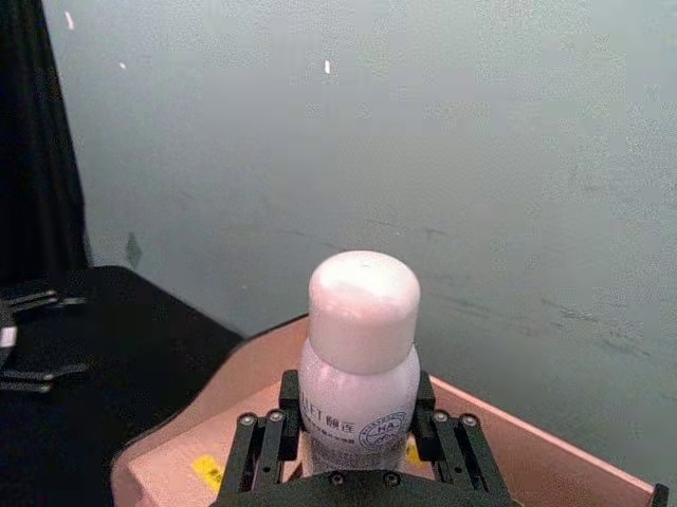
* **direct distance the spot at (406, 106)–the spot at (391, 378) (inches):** 11.7
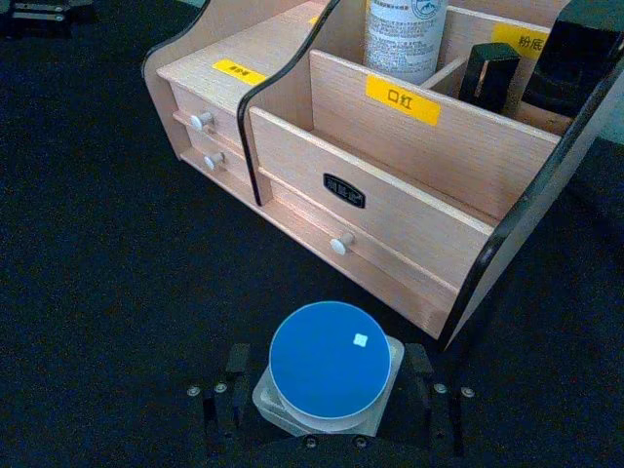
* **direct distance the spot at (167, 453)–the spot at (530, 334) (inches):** 8.4
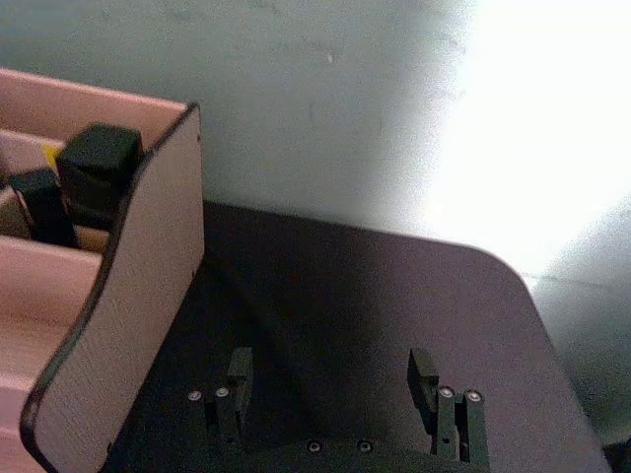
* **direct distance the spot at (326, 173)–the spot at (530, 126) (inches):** 7.4
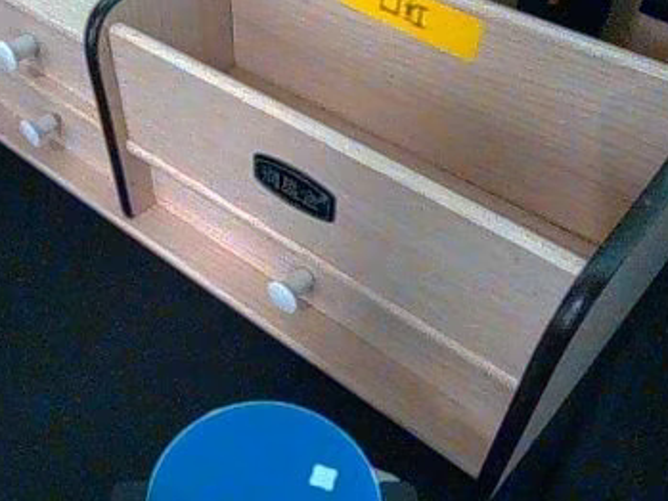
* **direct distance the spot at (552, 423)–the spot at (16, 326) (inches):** 7.4
